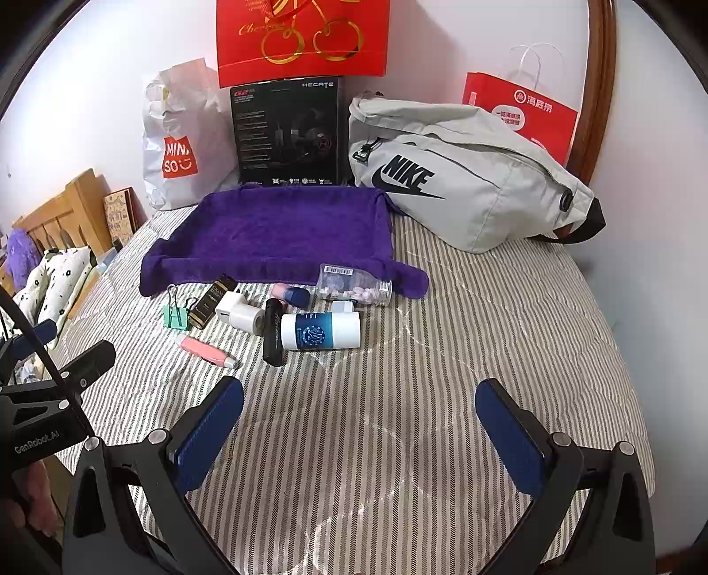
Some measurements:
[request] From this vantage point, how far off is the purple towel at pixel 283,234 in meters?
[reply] 0.394 m.
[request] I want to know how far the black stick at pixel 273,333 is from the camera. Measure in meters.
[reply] Roughly 0.261 m from the viewpoint.
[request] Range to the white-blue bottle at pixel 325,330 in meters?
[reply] 0.247 m, roughly.
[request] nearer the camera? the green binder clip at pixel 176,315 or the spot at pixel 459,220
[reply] The green binder clip at pixel 176,315 is nearer.
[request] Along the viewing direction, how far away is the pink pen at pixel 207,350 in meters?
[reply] Depth: 0.248 m.
